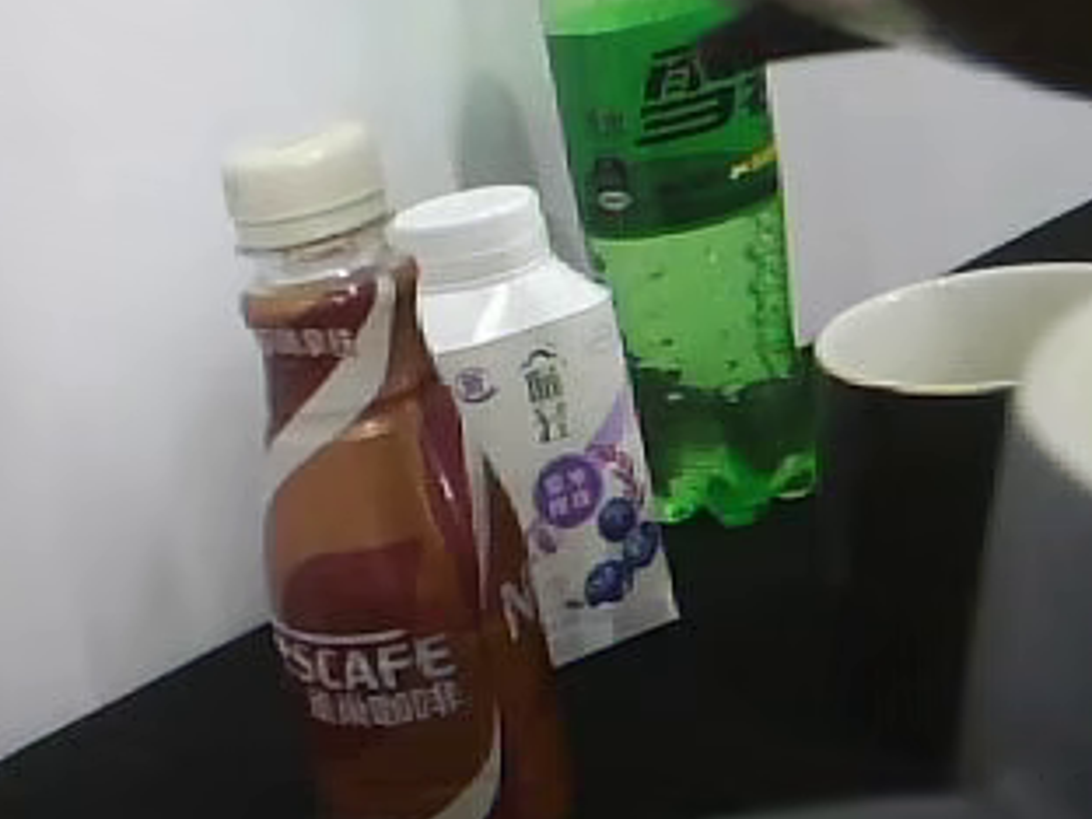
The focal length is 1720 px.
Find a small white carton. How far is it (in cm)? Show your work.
Location: (540, 432)
Endpoints: (468, 190), (642, 633)
Size in pixels = √((642 - 468)² + (633 - 190)²) = 476 px
Physical size ≈ 12.4 cm
Depth = focal length × physical size / size in pixels = 1720 × 12.4 / 476 = 44.8 cm
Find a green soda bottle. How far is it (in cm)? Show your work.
Location: (663, 204)
Endpoints: (567, 154), (772, 112)
Size in pixels = √((772 - 567)² + (154 - 112)²) = 209 px
Physical size ≈ 5.7 cm
Depth = focal length × physical size / size in pixels = 1720 × 5.7 / 209 = 46.9 cm
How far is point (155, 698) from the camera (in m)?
0.479
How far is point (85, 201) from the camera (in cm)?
46.2
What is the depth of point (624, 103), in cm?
46.8
